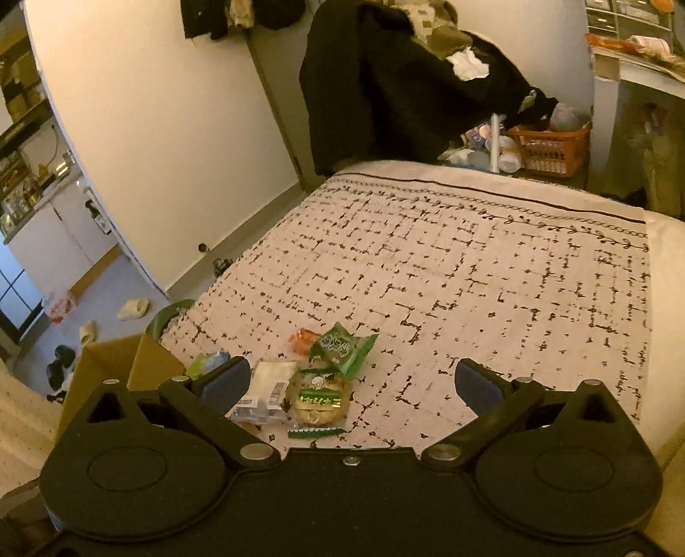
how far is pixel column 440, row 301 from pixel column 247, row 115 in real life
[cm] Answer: Roughly 143 centimeters
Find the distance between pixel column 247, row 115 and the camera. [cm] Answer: Roughly 135 centimeters
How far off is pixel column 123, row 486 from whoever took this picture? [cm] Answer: Roughly 4 centimeters
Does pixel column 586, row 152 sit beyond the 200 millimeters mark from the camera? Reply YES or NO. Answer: YES
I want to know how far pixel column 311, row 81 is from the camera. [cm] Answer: Roughly 60 centimeters
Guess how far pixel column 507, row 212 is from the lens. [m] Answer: Roughly 0.41 meters
